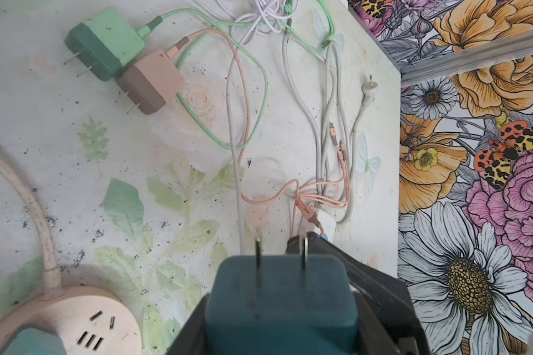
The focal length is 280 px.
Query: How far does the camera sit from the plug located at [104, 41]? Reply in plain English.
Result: The range from the camera to the plug located at [104, 41] is 0.232 m.
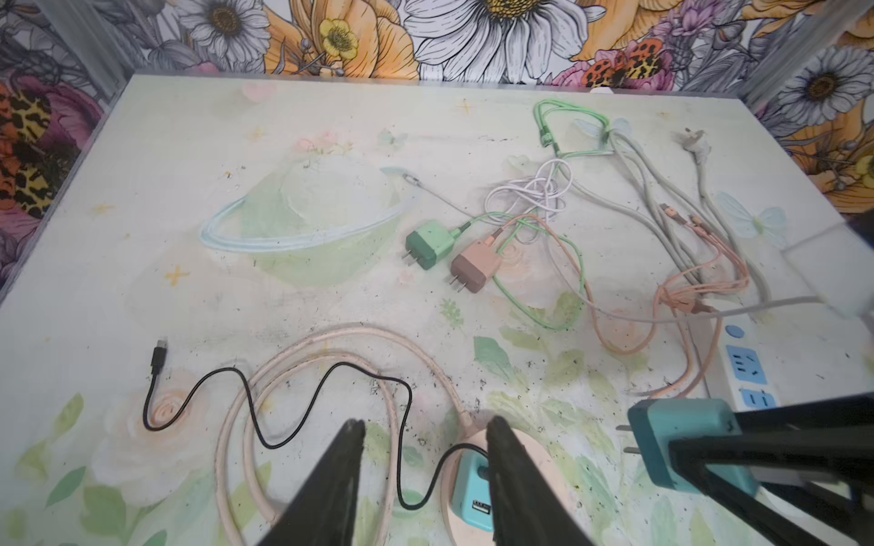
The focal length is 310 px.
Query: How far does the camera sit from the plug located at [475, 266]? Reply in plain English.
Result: The range from the camera to the plug located at [475, 266] is 0.345 m.
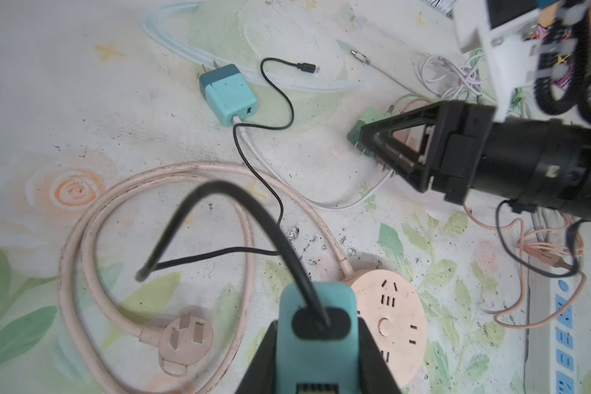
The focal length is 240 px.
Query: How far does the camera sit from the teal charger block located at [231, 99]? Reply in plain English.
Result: The range from the camera to the teal charger block located at [231, 99] is 0.233 m.
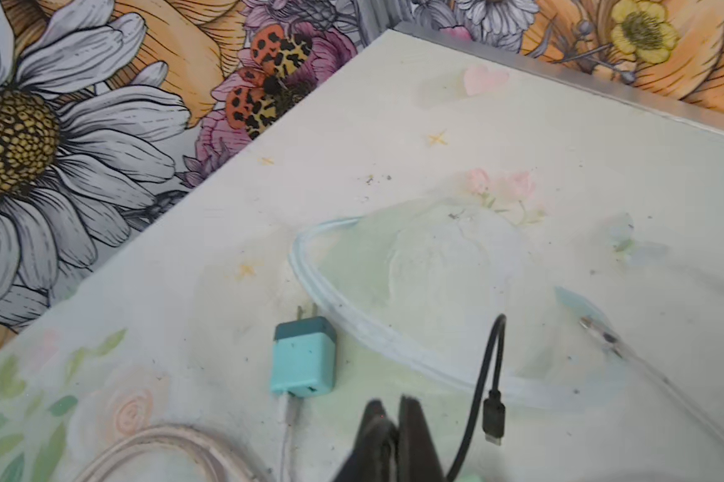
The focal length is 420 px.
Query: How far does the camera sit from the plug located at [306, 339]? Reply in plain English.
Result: The range from the camera to the plug located at [306, 339] is 0.300 m.
